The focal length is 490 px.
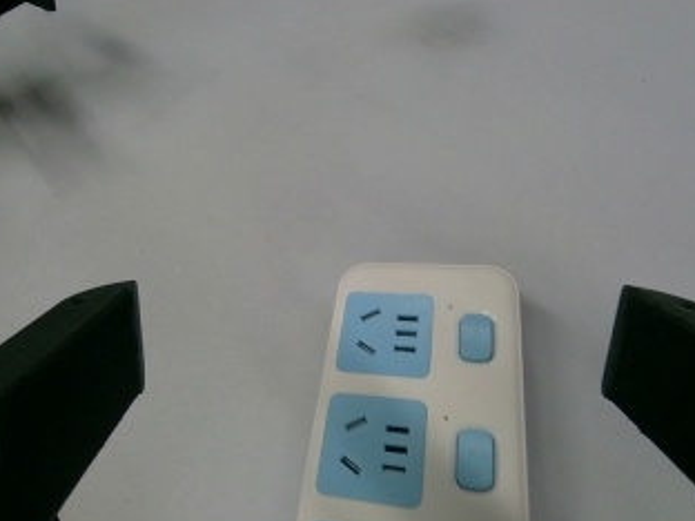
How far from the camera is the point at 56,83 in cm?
39.6

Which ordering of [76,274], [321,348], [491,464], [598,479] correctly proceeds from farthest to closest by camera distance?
[76,274]
[321,348]
[598,479]
[491,464]

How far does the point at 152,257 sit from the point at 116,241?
3.1 cm

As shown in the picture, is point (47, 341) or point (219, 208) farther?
point (219, 208)

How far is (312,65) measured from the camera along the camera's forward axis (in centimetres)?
33.4

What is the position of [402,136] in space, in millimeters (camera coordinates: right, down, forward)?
(31, -71, 280)

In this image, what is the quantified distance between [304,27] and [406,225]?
20.6 cm

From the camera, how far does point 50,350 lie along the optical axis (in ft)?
0.218

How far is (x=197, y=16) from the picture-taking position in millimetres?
407

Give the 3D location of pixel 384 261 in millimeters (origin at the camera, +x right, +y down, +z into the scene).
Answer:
(18, 1, 237)

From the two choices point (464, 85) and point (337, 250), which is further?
point (464, 85)

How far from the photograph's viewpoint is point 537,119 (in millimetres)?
267

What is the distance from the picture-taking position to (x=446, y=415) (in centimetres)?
16.3

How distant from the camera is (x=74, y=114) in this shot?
364mm

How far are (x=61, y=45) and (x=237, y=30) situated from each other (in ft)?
0.609

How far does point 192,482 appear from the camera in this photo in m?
0.196

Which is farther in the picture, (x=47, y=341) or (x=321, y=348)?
(x=321, y=348)

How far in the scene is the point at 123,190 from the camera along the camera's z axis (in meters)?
0.304

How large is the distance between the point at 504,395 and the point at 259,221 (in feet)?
0.519

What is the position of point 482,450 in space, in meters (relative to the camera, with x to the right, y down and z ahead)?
(0.042, 0.060, 0.154)

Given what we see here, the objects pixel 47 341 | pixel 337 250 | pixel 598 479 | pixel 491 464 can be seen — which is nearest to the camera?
pixel 47 341

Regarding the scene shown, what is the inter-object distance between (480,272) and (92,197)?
25.0 cm

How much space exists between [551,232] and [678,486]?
0.357 ft
